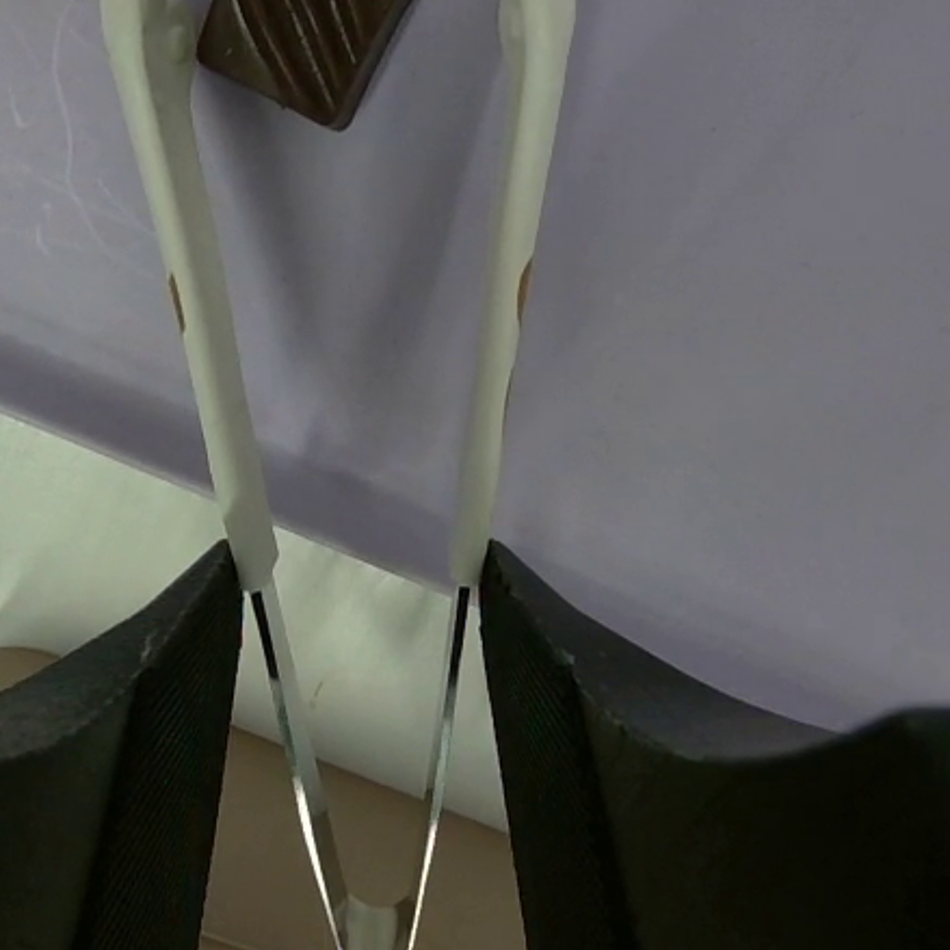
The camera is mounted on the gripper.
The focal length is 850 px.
Q1. If someone accidentally deleted half the image and the chocolate at (308, 11) vanished, which half went, right or left?
A1. Left

Q2. Would a gripper entering from the left border of the photo reach the purple tray at (788, 429) sooner than one entering from the right border?
A2. No

